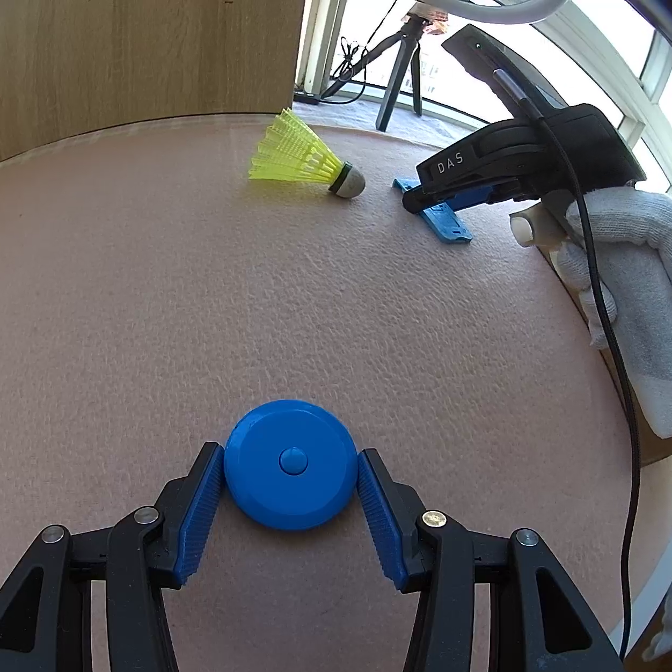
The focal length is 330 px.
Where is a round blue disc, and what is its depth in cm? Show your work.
Pixel: (290, 459)
Edge pixels: (290, 400), (290, 530)
Span in pixels = 530 - 400 = 130 px
Actual span ≈ 4.7 cm
Distance from the camera = focal length · actual span / span in pixels = 330 · 4.7 / 130 = 11.9 cm
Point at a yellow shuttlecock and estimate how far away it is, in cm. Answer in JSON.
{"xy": [290, 153], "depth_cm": 18.8}
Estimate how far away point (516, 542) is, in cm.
6.0
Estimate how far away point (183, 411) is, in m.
0.13
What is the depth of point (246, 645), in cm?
9.0
